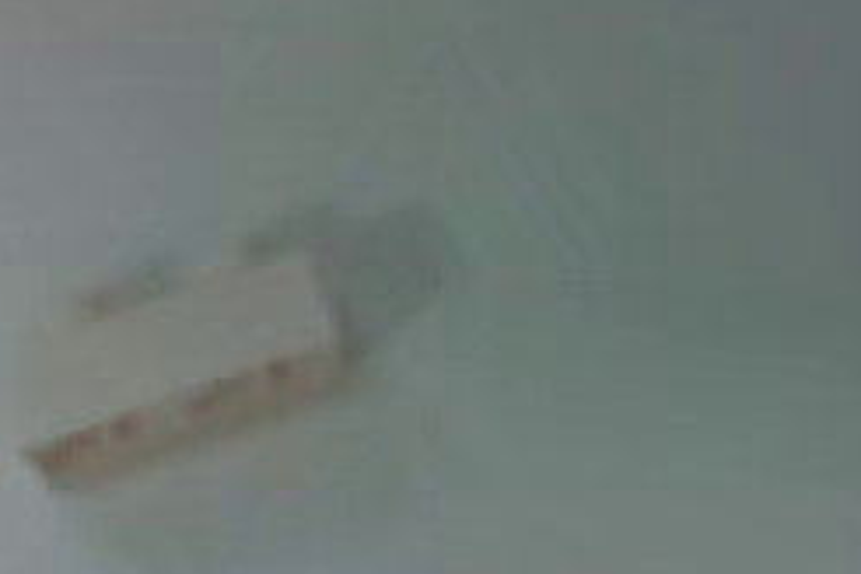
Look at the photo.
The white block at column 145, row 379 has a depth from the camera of 20 cm.
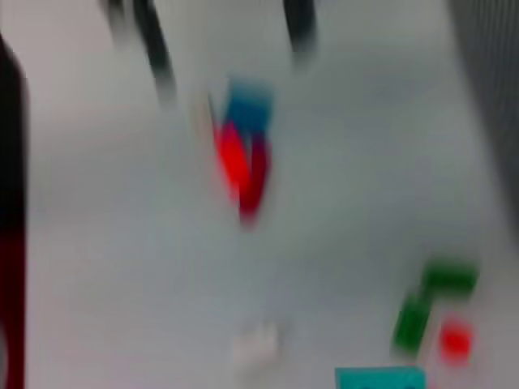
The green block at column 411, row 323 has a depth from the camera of 34 cm.
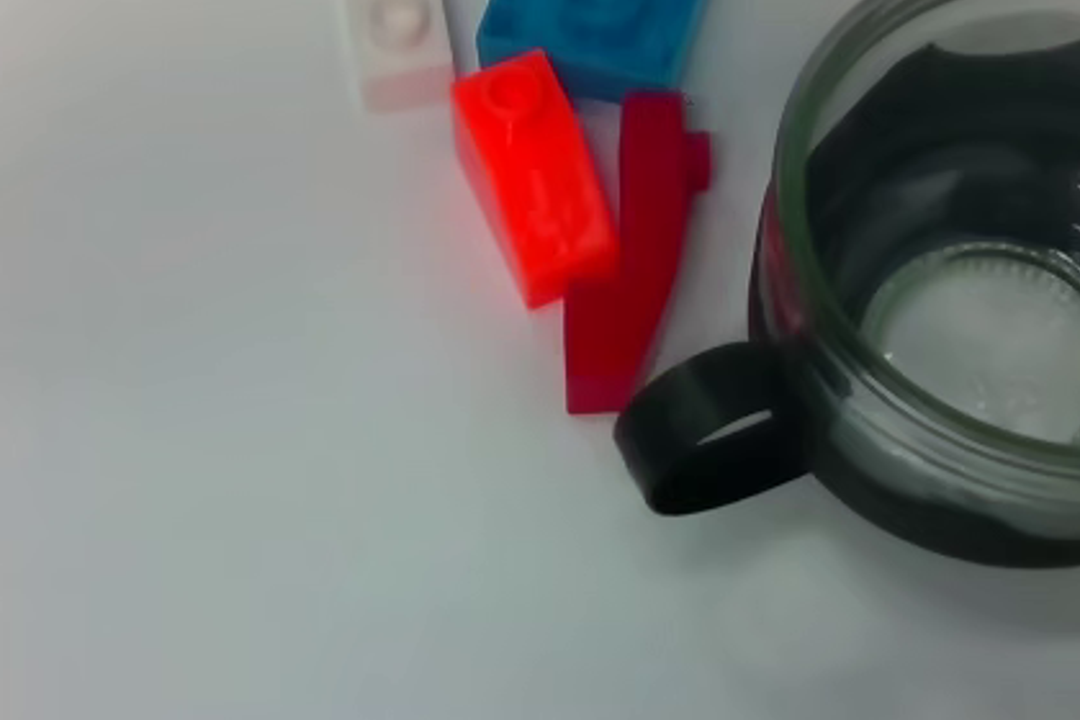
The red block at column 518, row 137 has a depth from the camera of 24 cm.
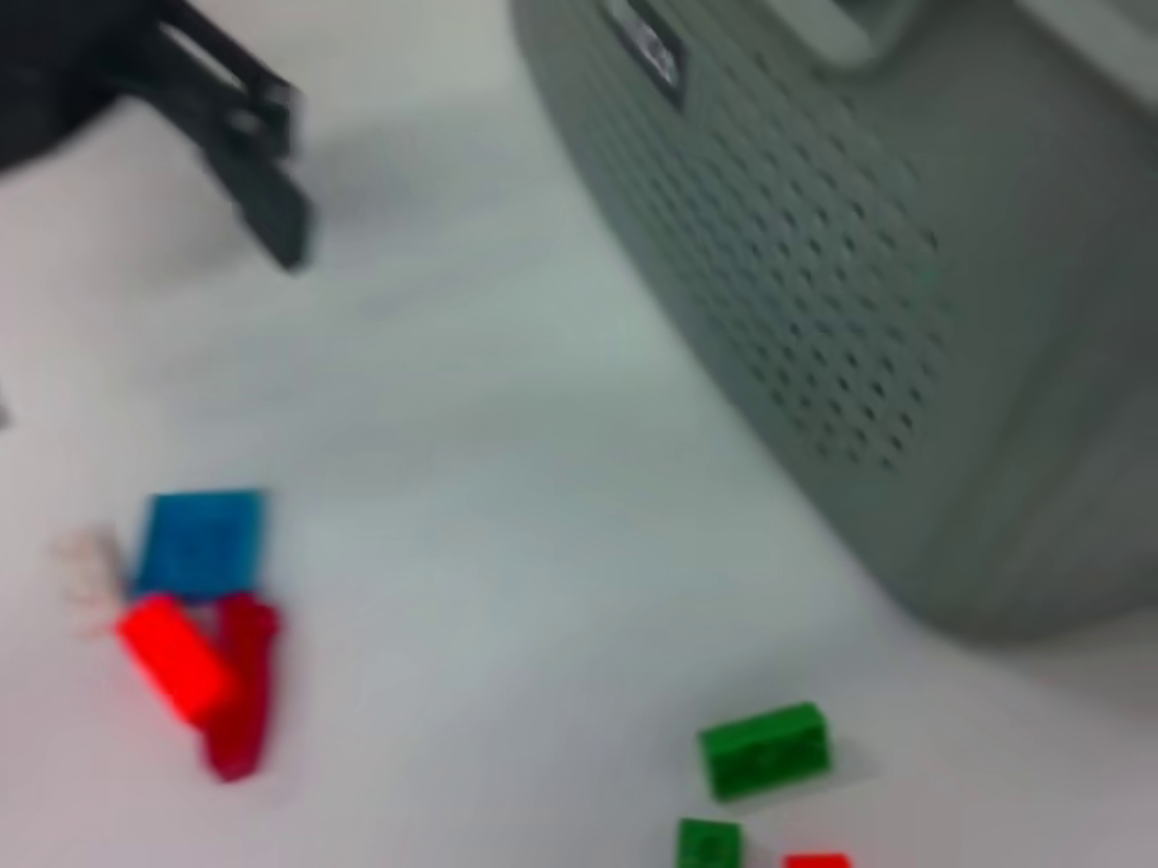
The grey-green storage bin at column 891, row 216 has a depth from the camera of 22 cm.
